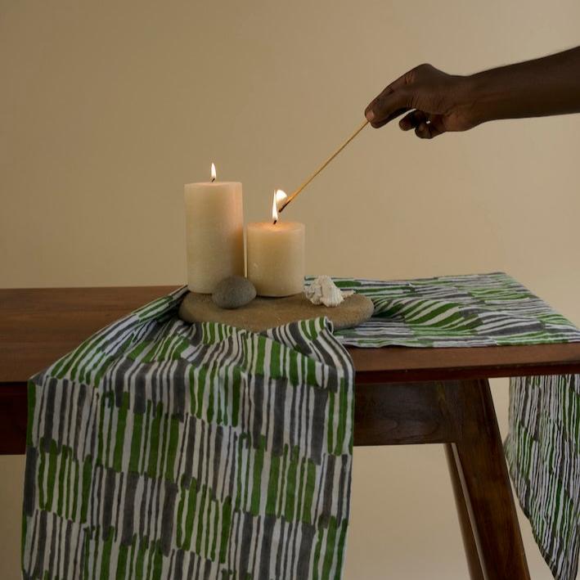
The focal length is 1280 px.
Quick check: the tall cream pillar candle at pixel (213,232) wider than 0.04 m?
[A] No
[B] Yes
B
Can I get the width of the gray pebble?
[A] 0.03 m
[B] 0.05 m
B
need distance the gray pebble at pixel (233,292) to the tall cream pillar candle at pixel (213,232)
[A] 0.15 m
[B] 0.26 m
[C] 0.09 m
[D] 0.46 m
C
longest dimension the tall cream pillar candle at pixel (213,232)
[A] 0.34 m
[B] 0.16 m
B
